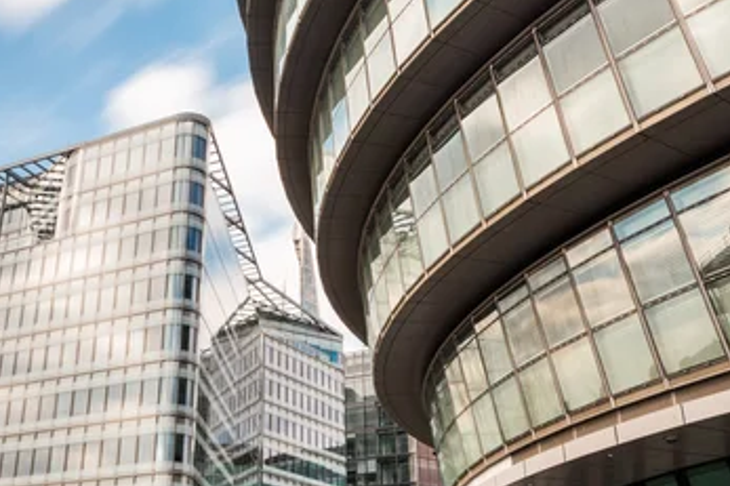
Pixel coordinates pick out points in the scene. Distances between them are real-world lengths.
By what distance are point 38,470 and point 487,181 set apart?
57.7 m

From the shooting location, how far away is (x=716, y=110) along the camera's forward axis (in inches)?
468

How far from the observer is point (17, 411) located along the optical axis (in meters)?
64.2

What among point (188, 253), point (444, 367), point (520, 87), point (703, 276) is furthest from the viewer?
point (188, 253)

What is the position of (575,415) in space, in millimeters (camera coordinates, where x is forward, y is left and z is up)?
(13550, -3425, -2842)

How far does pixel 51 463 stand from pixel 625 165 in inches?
2322

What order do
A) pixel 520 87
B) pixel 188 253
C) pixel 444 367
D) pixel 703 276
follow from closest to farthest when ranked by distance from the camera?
pixel 703 276 < pixel 520 87 < pixel 444 367 < pixel 188 253

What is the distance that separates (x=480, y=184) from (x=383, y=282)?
14.7 feet

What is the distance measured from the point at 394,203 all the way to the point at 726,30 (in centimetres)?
789

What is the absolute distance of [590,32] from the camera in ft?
44.5

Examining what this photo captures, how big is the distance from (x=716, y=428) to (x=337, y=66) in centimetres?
1166

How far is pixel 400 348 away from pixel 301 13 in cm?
831

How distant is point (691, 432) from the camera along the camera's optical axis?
12197 millimetres

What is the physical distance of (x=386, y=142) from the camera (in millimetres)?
17582

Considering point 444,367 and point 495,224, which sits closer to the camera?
point 495,224

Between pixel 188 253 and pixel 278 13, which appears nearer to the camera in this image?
pixel 278 13

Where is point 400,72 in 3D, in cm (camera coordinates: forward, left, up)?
(1594, -67, 334)

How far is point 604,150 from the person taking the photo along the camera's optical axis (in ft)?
41.4

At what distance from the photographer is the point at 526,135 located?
14.1 metres

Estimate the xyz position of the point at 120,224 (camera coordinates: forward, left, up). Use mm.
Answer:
(66743, 20826, 1629)

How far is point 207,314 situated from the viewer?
66646 millimetres

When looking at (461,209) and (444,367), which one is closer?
(461,209)

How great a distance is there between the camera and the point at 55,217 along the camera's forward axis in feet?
232
